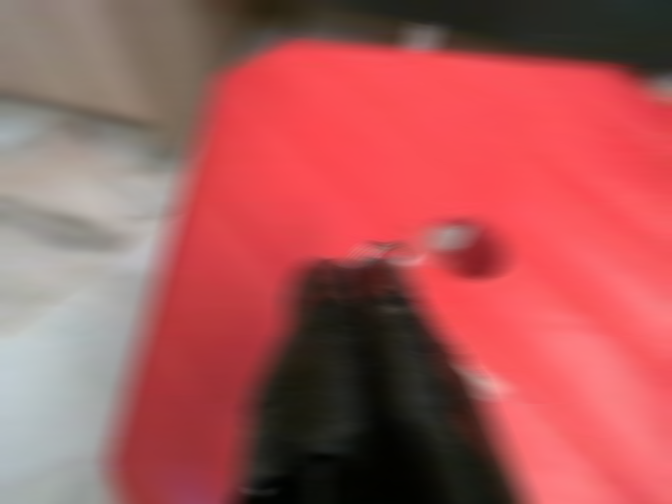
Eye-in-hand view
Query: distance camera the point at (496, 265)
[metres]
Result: 0.174 m
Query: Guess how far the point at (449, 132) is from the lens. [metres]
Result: 0.206 m
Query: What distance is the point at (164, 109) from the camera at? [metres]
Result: 0.651 m
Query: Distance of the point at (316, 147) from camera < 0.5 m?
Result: yes
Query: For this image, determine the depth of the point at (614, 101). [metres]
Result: 0.221 m
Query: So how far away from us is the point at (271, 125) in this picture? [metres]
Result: 0.206 m
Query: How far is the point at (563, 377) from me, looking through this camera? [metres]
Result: 0.151 m
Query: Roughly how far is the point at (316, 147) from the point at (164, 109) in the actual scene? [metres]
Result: 0.542 m
